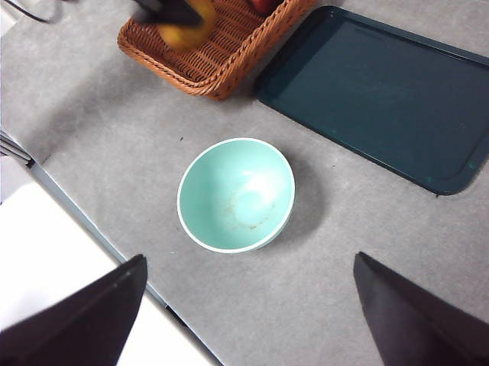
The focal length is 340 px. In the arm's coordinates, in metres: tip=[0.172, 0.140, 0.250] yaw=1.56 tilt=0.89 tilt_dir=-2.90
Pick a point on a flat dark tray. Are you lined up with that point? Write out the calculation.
Flat dark tray: pixel (375, 91)
Spot straight below the gripper: (324, 324)
Gap right in the image ~ 0.082 m
Gap up in the image ~ 0.246 m
Image right, in the arm's axes = (cos(yaw), sin(yaw)) = (cos(1.56), sin(1.56)) = (0.011, 1.000)
Image up, in the arm's axes = (-sin(yaw), cos(yaw)) = (-1.000, 0.011)
Move = gap right * image right + gap up * image up = 0.082 * (0.011, 1.000) + 0.246 * (-1.000, 0.011) = (-0.245, 0.085) m
New position = tip + move = (0.172, 0.140) + (-0.245, 0.085) = (-0.073, 0.225) m
Distance to move = sqrt((-0.245)**2 + 0.085**2) = 0.259 m
Lined up (within 0.02 m)? 0.259 >= 0.02, so no
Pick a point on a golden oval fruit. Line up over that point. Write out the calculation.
Golden oval fruit: pixel (184, 31)
Spot straight below the gripper: (324, 324)
Gap right in the image ~ -0.134 m
Gap up in the image ~ 0.341 m
Image right, in the arm's axes = (cos(yaw), sin(yaw)) = (cos(1.56), sin(1.56)) = (0.011, 1.000)
Image up, in the arm's axes = (-sin(yaw), cos(yaw)) = (-1.000, 0.011)
Move = gap right * image right + gap up * image up = -0.134 * (0.011, 1.000) + 0.341 * (-1.000, 0.011) = (-0.342, -0.130) m
New position = tip + move = (0.172, 0.140) + (-0.342, -0.130) = (-0.170, 0.010) m
Distance to move = sqrt((-0.342)**2 + (-0.130)**2) = 0.366 m
Lined up before the move (within 0.02 m)? 0.366 >= 0.02, so no
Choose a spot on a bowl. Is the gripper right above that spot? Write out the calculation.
Bowl: pixel (238, 194)
Spot straight below the gripper: (324, 324)
Gap right in the image ~ -0.084 m
Gap up in the image ~ 0.139 m
Image right, in the arm's axes = (cos(yaw), sin(yaw)) = (cos(1.56), sin(1.56)) = (0.011, 1.000)
Image up, in the arm's axes = (-sin(yaw), cos(yaw)) = (-1.000, 0.011)
Move = gap right * image right + gap up * image up = -0.084 * (0.011, 1.000) + 0.139 * (-1.000, 0.011) = (-0.140, -0.082) m
New position = tip + move = (0.172, 0.140) + (-0.140, -0.082) = (0.032, 0.058) m
Distance to move = sqrt((-0.140)**2 + (-0.082)**2) = 0.162 m
Lined up (within 0.02 m)? 0.162 >= 0.02, so no
